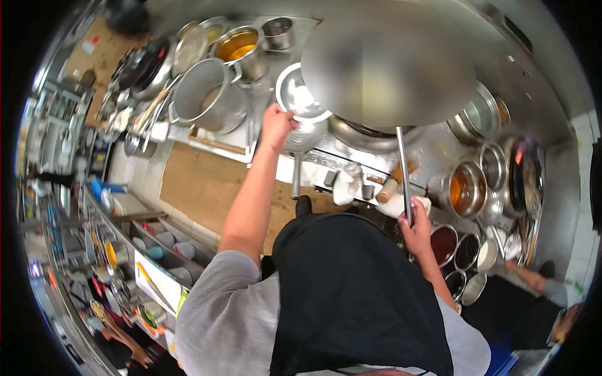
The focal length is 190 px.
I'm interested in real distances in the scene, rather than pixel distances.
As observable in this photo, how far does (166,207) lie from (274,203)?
1.22 metres

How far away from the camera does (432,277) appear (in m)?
0.38

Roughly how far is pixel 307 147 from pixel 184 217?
4.928 feet

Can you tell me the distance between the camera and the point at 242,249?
383 mm

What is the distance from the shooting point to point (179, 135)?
0.81m

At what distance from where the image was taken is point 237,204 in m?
0.41

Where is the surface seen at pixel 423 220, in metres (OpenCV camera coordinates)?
(0.290, 0.090, 0.430)

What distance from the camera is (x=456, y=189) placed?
2.484 feet

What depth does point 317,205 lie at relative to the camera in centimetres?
152.8

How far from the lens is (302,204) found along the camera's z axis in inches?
56.51

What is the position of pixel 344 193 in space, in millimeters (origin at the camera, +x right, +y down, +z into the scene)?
(118, 28, 671)

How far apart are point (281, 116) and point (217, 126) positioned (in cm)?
48.5

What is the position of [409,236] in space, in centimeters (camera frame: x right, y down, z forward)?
(24.8, 12.7, 42.6)

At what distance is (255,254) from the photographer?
41.5 cm

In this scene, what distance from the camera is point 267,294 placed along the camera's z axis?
0.666ft

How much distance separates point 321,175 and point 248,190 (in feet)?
1.25

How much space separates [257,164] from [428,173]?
782 millimetres

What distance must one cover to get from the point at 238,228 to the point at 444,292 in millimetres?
539
